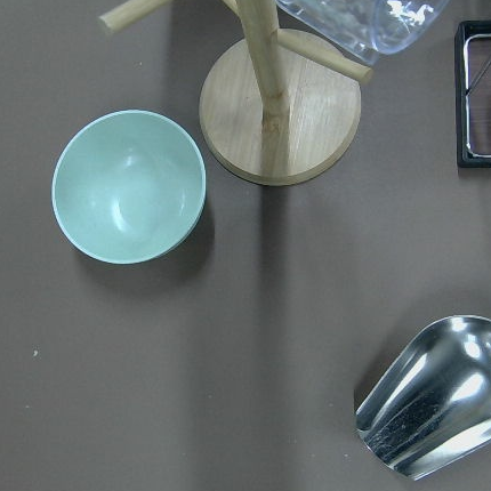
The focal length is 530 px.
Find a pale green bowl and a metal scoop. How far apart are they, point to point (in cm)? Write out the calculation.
Pale green bowl: pixel (128, 193), depth ≈ 49.6 cm
Metal scoop: pixel (458, 387), depth ≈ 42.4 cm
Gap across the image ≈ 32.7 cm
Depth gap = 49.6 - 42.4 = 7.2 cm
Total distance = √(gap across the image² + depth gap²) = √(32.7² + 7.2²) = 33.5 cm
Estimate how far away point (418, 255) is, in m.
0.46
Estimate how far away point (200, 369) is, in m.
0.47
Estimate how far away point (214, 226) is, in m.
0.49
